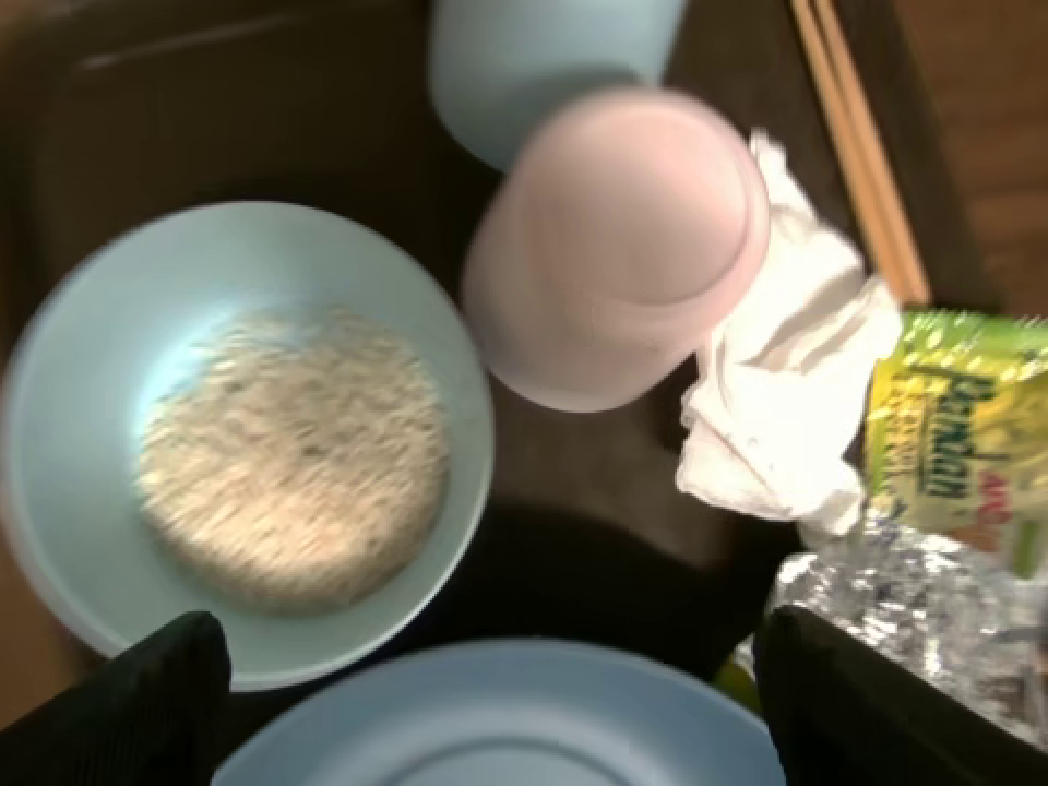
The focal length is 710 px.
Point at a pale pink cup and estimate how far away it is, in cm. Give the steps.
Pixel: (616, 252)
Edge pixels: (511, 174), (712, 325)
Span in the image = sqrt((712 - 511)**2 + (325 - 174)**2) = 251 px
Physical span ~ 5.4 cm
Distance from the camera = focal length * physical span / span in the image = 710 * 5.4 / 251 = 15.3 cm
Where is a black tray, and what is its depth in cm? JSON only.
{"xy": [162, 105], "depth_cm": 22.9}
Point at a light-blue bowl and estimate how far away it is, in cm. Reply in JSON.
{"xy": [223, 260], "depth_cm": 19.4}
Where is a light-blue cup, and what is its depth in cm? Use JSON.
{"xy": [525, 53], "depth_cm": 17.5}
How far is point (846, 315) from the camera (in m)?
0.21
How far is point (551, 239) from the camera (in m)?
0.15
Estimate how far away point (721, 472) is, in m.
0.20
